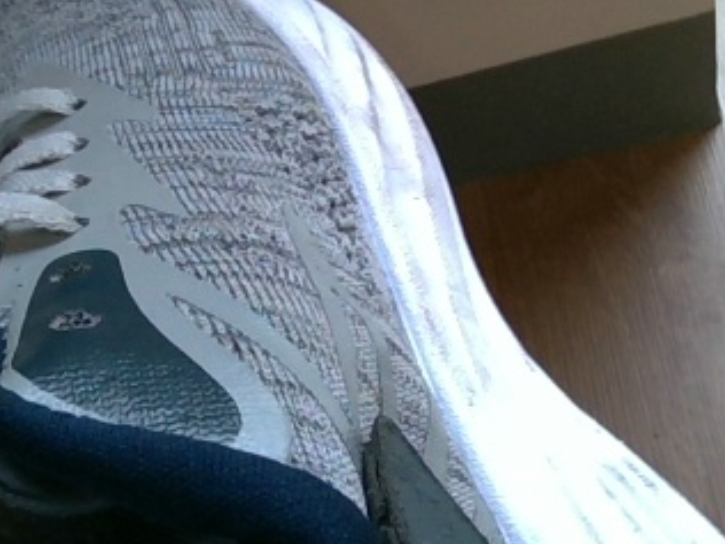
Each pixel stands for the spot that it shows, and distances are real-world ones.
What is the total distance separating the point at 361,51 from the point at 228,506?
0.121 metres

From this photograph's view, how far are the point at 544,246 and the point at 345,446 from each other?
2.006 ft

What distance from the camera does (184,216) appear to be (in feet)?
0.376

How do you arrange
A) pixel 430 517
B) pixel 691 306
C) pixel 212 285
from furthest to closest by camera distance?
pixel 691 306, pixel 212 285, pixel 430 517

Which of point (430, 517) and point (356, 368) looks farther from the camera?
point (356, 368)

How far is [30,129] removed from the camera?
0.144 metres

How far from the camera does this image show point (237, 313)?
9.8cm

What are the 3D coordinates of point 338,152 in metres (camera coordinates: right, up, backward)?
(-0.004, 0.019, -0.145)

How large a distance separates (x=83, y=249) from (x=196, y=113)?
0.133 feet

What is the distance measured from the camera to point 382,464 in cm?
8.5

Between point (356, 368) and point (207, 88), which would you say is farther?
point (207, 88)

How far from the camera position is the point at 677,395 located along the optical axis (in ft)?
2.009

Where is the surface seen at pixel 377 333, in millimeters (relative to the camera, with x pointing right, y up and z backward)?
(2, -8, -117)

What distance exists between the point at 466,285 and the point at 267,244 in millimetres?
53

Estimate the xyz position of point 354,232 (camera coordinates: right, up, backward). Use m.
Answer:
(-0.001, 0.006, -0.132)

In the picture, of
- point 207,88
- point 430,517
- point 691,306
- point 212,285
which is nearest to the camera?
point 430,517

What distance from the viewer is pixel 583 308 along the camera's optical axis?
2.156ft

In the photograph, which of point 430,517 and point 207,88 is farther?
point 207,88

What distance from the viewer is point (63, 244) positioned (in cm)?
10.9

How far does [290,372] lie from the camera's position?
92mm

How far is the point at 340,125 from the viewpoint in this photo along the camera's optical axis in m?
0.151

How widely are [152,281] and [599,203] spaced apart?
2.040 feet

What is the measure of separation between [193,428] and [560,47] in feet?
1.705
